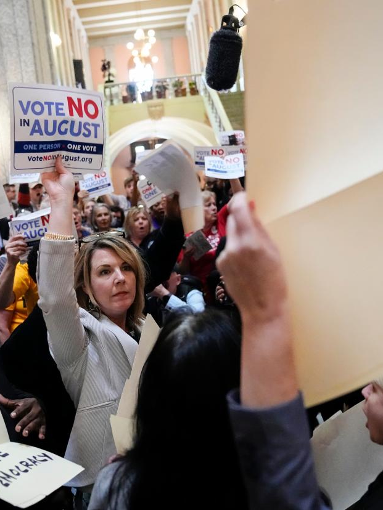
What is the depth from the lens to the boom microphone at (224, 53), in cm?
202.3
